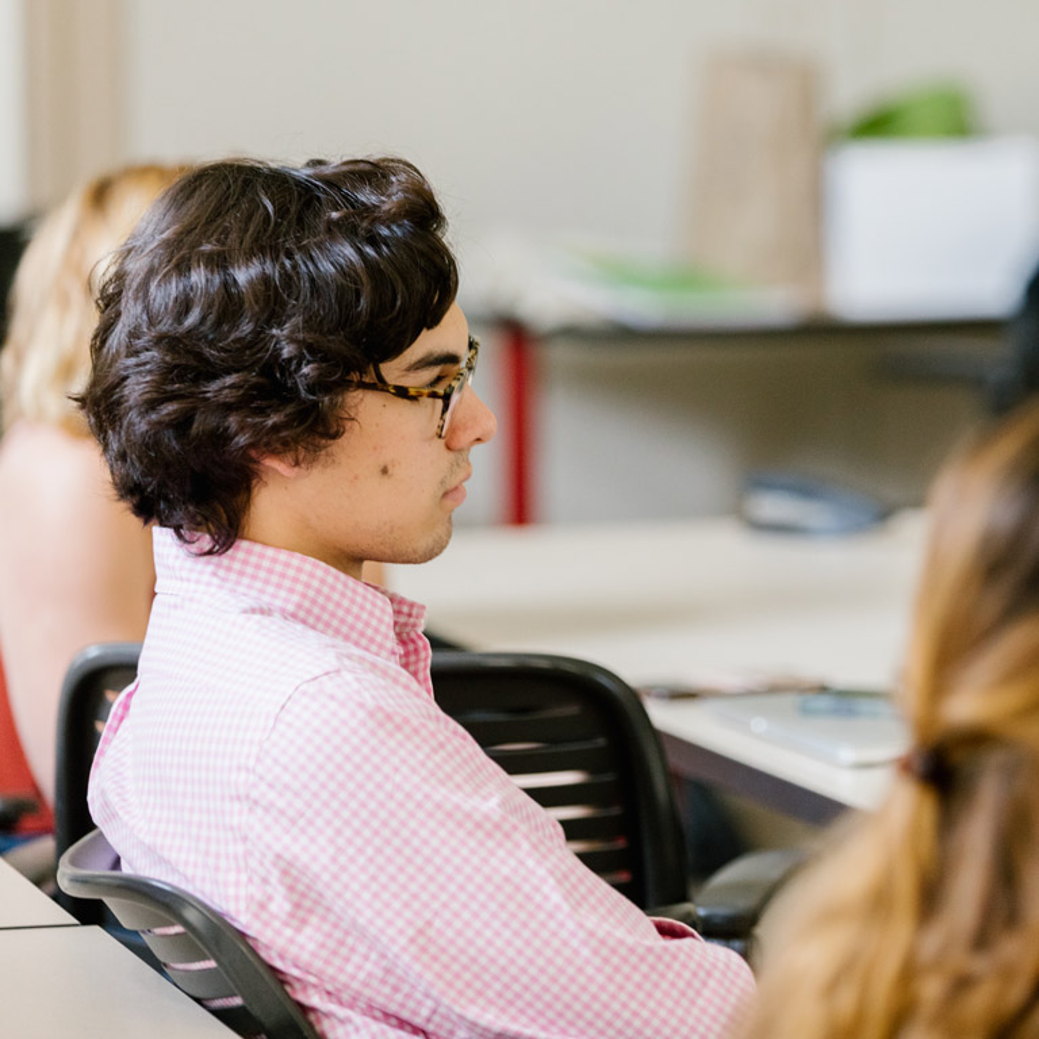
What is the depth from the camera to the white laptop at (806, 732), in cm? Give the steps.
Edges: (712, 713), (899, 714)
Real span parallel to the image plane ~ 14.2 cm
Span in pixels = sqrt((899 - 712)**2 + (714 - 713)**2) = 187 px
Focal length ~ 4000 px
Depth = focal length * real span / span in pixels = 4000 * 14.2 / 187 = 303.7 cm
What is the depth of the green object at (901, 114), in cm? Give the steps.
Edges: (842, 131), (975, 130)
Real span parallel to the image plane ~ 22.5 cm
Span in pixels = sqrt((975 - 842)**2 + (131 - 130)**2) = 133 px
Depth = focal length * real span / span in pixels = 4000 * 22.5 / 133 = 676.7 cm
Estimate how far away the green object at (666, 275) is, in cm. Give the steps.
Edges: (592, 269), (726, 283)
Real span parallel to the image plane ~ 20.5 cm
Span in pixels = sqrt((726 - 592)**2 + (283 - 269)**2) = 135 px
Depth = focal length * real span / span in pixels = 4000 * 20.5 / 135 = 607.4 cm
